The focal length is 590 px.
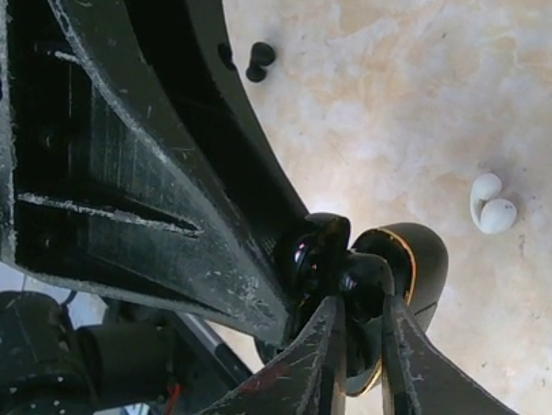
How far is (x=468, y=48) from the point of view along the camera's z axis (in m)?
0.282

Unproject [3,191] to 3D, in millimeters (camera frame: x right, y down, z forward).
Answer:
(-70, -4, 168)

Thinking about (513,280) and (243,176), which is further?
(513,280)

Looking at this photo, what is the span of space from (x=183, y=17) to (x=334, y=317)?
0.103 meters

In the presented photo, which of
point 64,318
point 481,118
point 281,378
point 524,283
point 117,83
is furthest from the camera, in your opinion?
point 64,318

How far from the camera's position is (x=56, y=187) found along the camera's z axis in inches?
6.82

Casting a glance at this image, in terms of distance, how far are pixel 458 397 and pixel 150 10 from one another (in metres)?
0.147

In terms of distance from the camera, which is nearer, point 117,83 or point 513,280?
point 117,83

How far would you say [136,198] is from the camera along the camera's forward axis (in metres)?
0.167

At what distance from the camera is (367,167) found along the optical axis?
0.331 meters

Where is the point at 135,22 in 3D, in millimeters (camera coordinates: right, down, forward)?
(-40, -54, 185)

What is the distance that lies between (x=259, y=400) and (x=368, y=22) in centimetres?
29.1

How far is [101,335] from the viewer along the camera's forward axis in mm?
443

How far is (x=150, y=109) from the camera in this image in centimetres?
15.5

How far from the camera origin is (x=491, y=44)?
0.271 m

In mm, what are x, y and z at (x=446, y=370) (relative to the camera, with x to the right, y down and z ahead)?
(27, 26, 91)

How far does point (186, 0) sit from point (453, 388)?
0.450 feet

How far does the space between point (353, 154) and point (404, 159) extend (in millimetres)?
38

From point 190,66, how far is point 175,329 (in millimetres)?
319

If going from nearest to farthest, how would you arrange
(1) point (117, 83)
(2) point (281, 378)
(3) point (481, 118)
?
(2) point (281, 378) → (1) point (117, 83) → (3) point (481, 118)

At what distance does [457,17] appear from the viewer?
0.943 feet

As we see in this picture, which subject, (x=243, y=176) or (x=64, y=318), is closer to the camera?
(x=243, y=176)

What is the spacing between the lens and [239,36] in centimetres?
43.4
